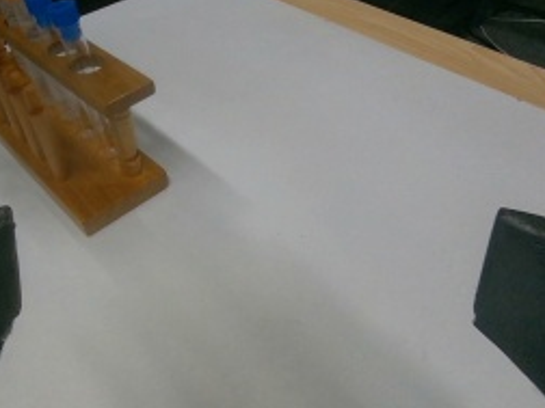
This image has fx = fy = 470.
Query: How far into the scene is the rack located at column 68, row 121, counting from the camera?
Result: Close to 13.4 inches.
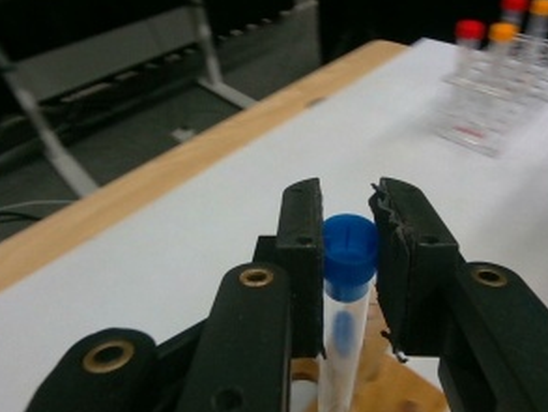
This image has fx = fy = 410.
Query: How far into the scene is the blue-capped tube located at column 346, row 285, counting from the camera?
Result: Close to 3.6 inches.
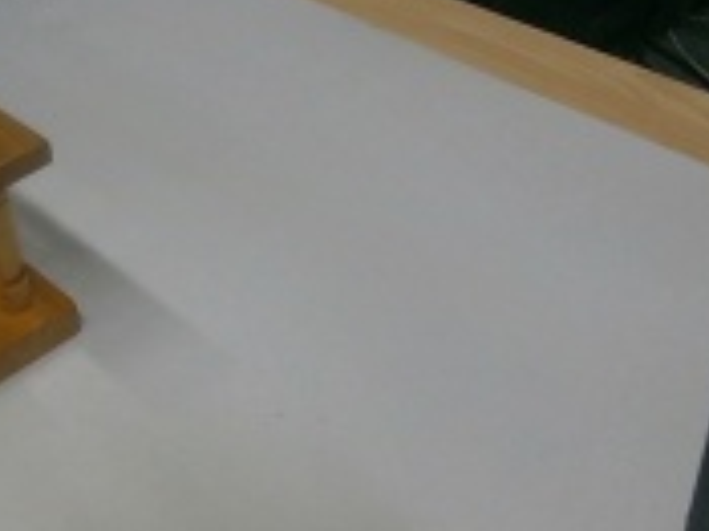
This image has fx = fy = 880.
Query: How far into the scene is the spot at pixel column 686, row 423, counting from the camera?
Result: Close to 12.6 inches.
